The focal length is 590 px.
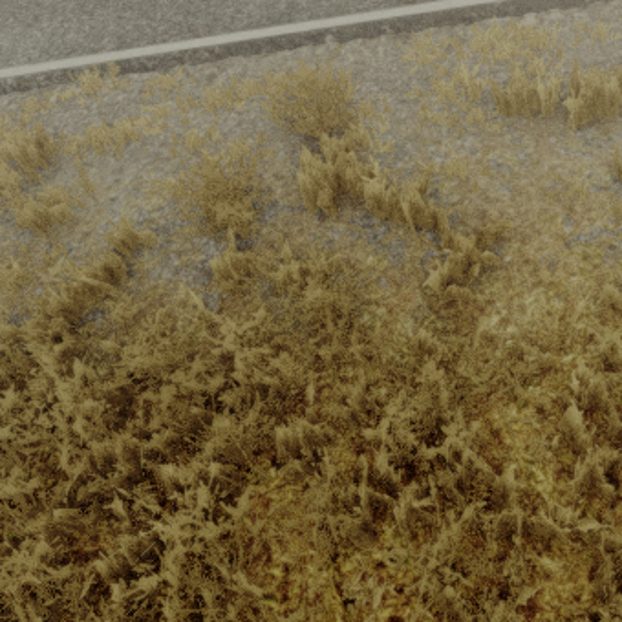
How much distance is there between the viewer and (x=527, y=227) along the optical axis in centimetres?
403

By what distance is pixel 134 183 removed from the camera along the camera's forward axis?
5.43 metres

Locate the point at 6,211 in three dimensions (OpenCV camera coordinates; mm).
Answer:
(-2641, -929, 5616)

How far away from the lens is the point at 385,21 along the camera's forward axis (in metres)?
6.03

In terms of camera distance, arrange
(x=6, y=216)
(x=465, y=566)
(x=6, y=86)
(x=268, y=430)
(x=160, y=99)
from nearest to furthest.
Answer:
(x=465, y=566), (x=268, y=430), (x=6, y=216), (x=160, y=99), (x=6, y=86)

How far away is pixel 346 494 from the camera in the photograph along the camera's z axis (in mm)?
3225

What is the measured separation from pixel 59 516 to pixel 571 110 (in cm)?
443

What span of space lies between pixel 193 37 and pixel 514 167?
4.24m

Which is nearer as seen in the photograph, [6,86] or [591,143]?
[591,143]

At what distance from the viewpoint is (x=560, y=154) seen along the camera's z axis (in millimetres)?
4344

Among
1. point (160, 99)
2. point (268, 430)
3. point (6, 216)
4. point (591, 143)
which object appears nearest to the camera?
point (268, 430)

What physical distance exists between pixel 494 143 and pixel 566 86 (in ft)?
3.35

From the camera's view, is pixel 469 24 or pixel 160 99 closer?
pixel 469 24

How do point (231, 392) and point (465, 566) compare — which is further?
point (231, 392)

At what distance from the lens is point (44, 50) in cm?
721

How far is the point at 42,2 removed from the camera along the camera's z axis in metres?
8.04

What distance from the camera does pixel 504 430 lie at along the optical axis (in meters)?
3.41

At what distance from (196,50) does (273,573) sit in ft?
17.9

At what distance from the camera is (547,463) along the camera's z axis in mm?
3191

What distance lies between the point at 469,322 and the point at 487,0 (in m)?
4.05

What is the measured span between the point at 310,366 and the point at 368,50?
3.76 metres

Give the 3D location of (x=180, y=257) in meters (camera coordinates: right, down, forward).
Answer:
(-0.97, -0.44, 4.72)

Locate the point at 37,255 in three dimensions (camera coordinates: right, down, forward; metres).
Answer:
(-2.16, -0.49, 5.14)
